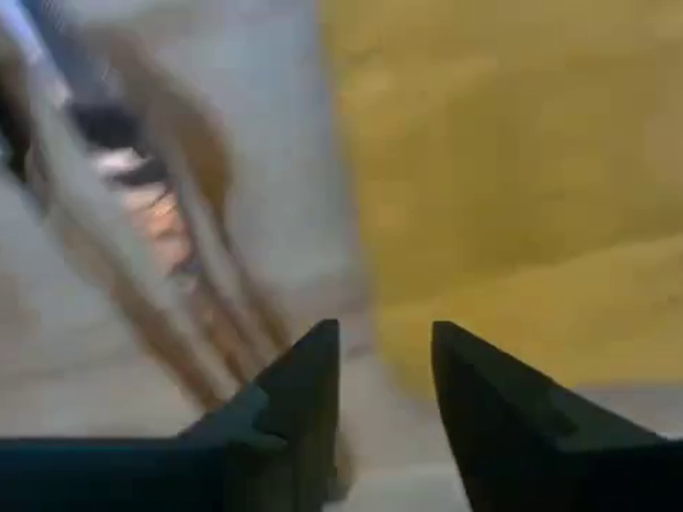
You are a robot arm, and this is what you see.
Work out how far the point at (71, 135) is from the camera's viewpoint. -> 14.5 cm
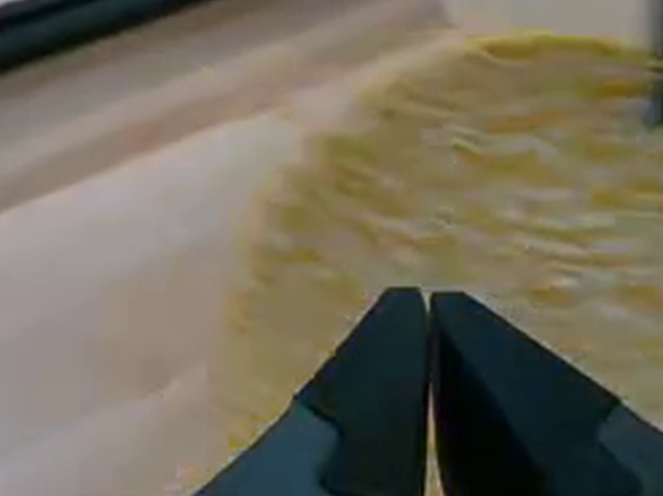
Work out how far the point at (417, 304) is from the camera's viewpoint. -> 10.1 cm
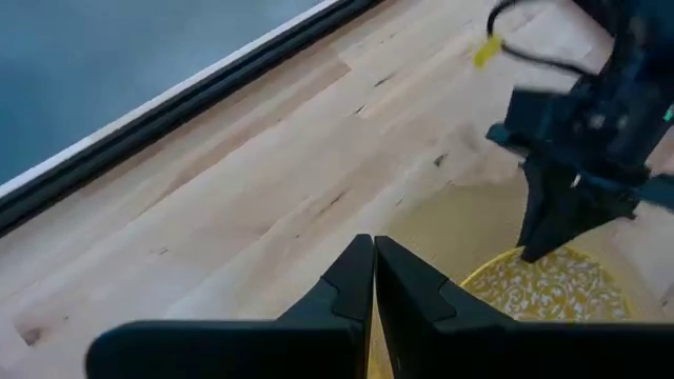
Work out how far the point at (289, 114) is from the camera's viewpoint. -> 37.6 cm
